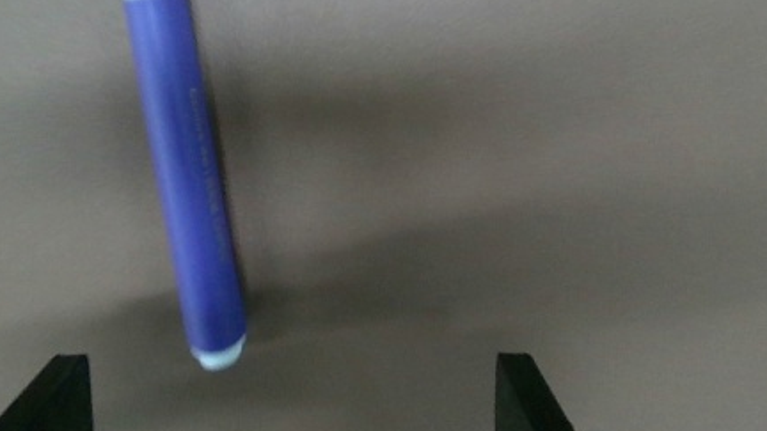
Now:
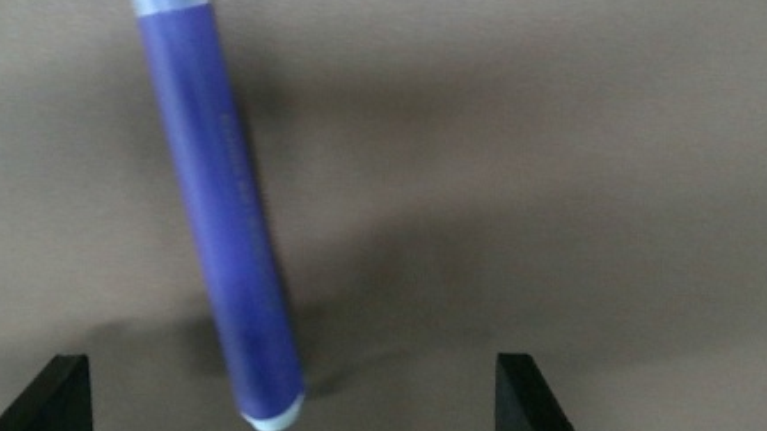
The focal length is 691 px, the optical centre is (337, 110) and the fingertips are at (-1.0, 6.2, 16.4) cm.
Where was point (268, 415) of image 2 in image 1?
[213, 350]
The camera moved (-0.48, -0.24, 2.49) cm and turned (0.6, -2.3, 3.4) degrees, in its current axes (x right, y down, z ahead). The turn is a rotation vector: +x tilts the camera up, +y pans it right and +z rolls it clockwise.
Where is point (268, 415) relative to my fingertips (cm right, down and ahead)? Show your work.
Match in image 1: (213, 350)
Lens distortion: small
Corrected for the turn = (213, 350) rotated by (-0.6, 2.3, -3.4) degrees = (256, 363)
Disparity in y = 363 - 415 = -52 px
Pixels from centre = 363 - 110 = 253 px
Depth = (focal length * move down - pixels from centre * move ahead) / disparity = (691 * (-0.24) - 253 * 2.49) / (-52) = (-165.84 - 629.97) / (-52) = -795.81 / (-52) = 15.3 cm
Right of the camera = (x - centre x) * depth / focal length = (268 - 337) * 15.3 / 691 = -1.5 cm
Down from the camera = (y - centre y) * depth / focal length = (415 - 110) * 15.3 / 691 = 6.8 cm
From the fingertips = (right, down, depth) - fingertips = (-1.5, 6.8, 15.3) - (-1.0, 6.2, 16.4) = (-0.5, 0.6, -1.1) cm
Between the fingers? yes
